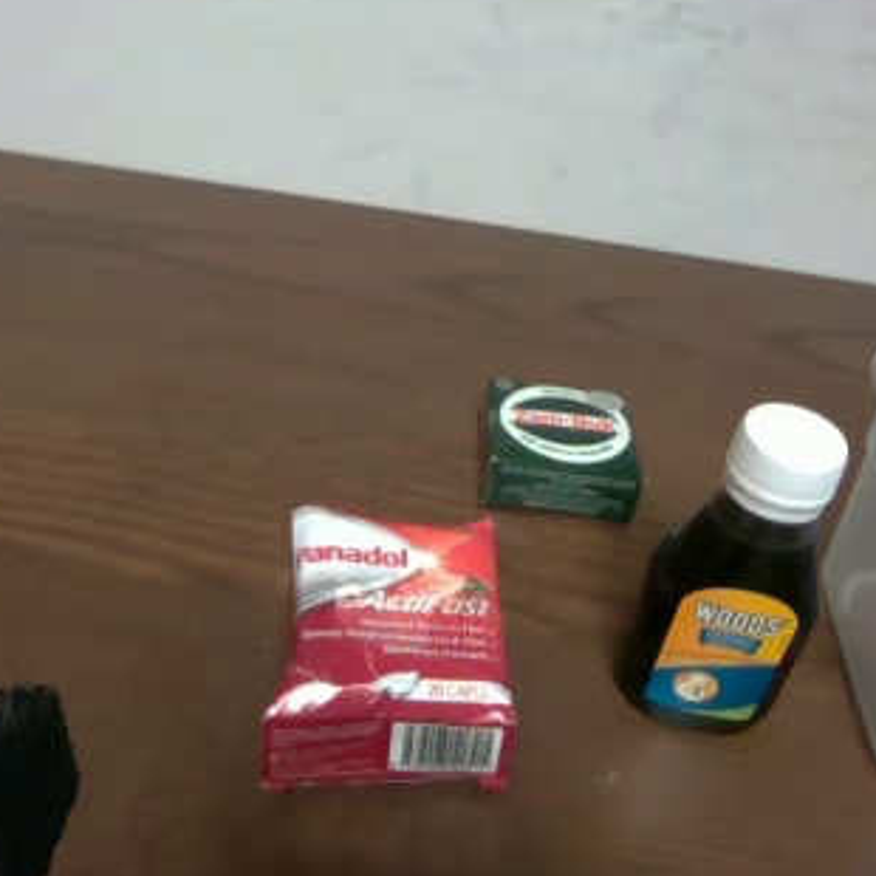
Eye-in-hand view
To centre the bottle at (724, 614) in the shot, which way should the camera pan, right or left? right
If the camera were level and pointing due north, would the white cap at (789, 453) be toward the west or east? east
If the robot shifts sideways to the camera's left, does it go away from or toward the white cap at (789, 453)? away from
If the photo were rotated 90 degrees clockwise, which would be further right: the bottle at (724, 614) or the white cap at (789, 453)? the white cap
